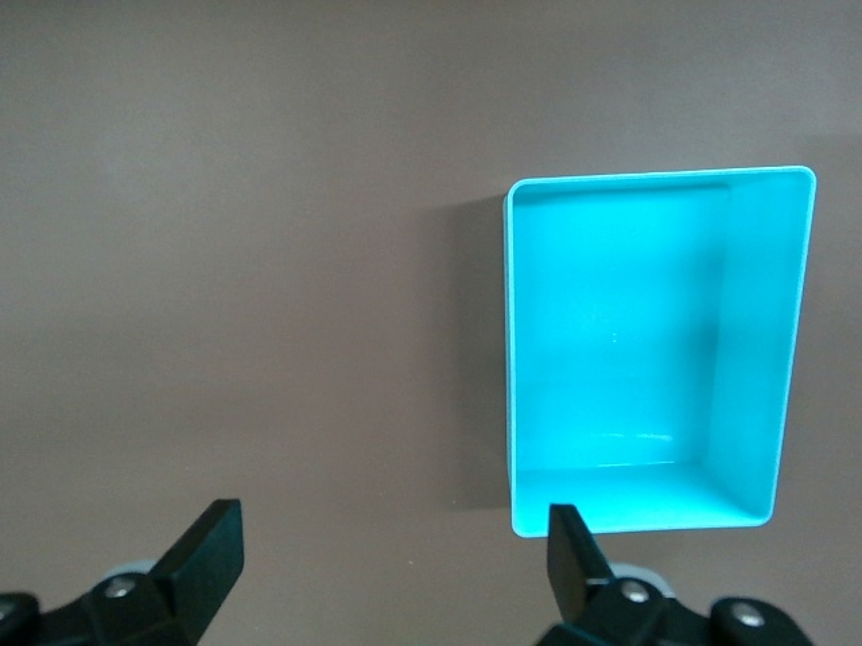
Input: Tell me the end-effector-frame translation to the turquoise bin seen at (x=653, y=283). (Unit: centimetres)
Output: right 23.5 cm, up 6.0 cm and forward 36.7 cm
